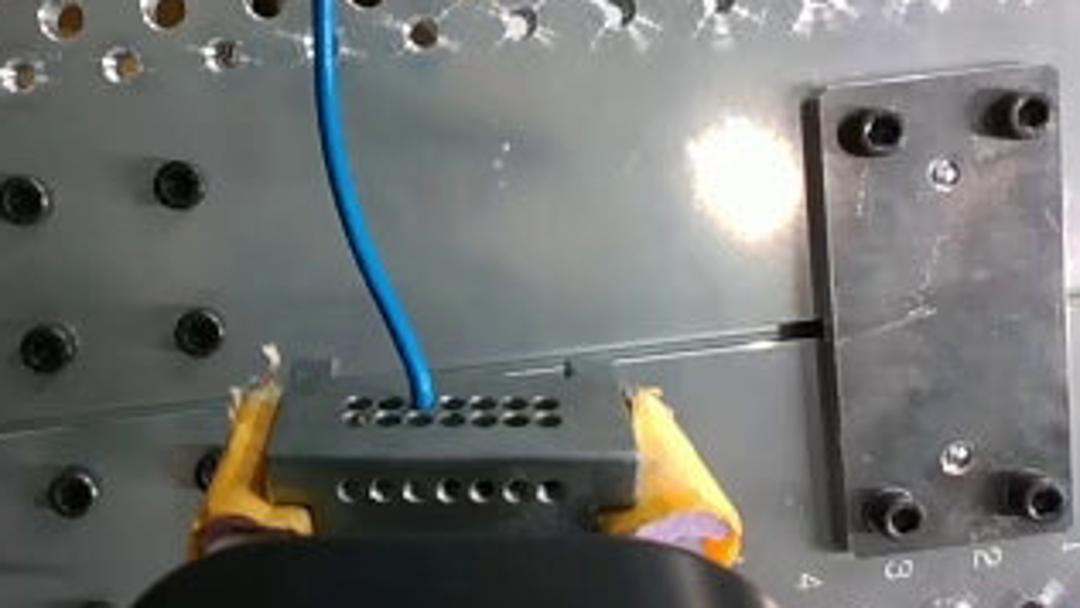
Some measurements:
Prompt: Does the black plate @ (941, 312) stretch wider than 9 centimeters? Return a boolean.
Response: false

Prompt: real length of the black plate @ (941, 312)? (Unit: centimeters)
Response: 9.8 centimeters

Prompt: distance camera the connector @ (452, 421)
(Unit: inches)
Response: 4.7 inches

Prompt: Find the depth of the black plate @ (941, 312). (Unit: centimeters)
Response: 21.4 centimeters

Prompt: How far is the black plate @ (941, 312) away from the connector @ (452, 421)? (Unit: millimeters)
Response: 141 millimeters

